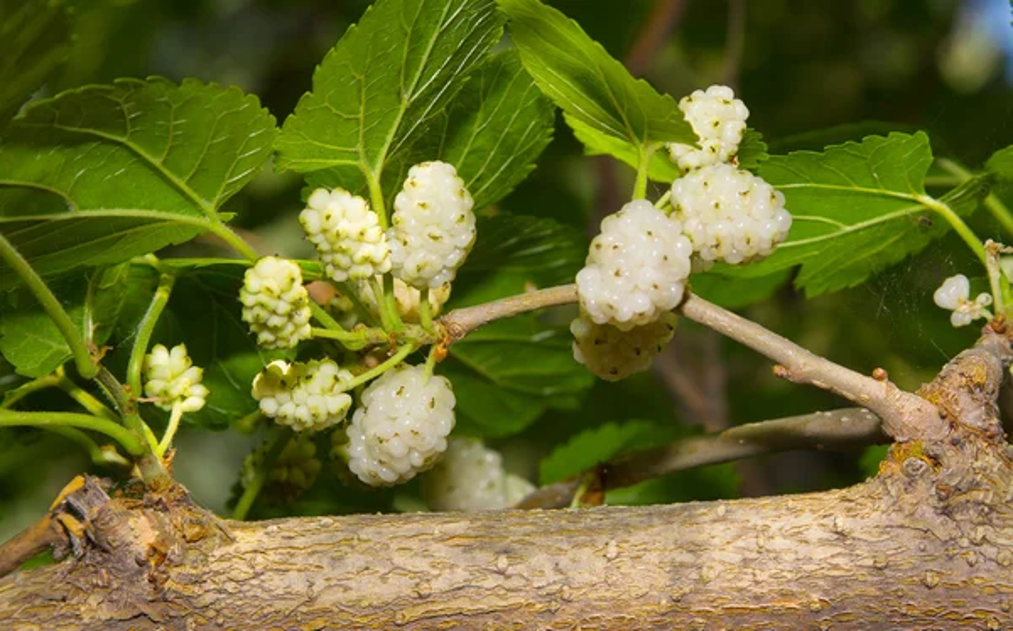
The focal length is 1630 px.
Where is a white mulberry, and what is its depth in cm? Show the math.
Position in the image: (635, 267)
Endpoints: (605, 323), (664, 213)
Apparent span = √((664 − 605)² + (323 − 213)²) = 125 px
Real span ≈ 1.7 cm
Depth = focal length × real span / apparent span = 1630 × 1.7 / 125 = 22.2 cm
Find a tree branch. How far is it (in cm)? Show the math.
Position in the image: (720, 453)
Endpoints: (517, 506), (878, 419)
Apparent span = √((878 − 517)² + (506 − 419)²) = 371 px
Real span ≈ 6.2 cm
Depth = focal length × real span / apparent span = 1630 × 6.2 / 371 = 27.2 cm
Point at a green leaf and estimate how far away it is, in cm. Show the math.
Position in the image: (856, 210)
Endpoints: (715, 267), (981, 183)
Apparent span = √((981 − 715)² + (267 − 183)²) = 279 px
Real span ≈ 4.6 cm
Depth = focal length × real span / apparent span = 1630 × 4.6 / 279 = 26.9 cm
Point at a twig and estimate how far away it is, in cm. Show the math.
Position in the image: (755, 336)
Endpoints: (446, 316), (947, 422)
Apparent span = √((947 − 446)² + (422 − 316)²) = 512 px
Real span ≈ 7.5 cm
Depth = focal length × real span / apparent span = 1630 × 7.5 / 512 = 23.9 cm
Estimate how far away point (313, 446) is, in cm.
28.6
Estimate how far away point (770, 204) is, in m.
0.233
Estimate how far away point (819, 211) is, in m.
0.267
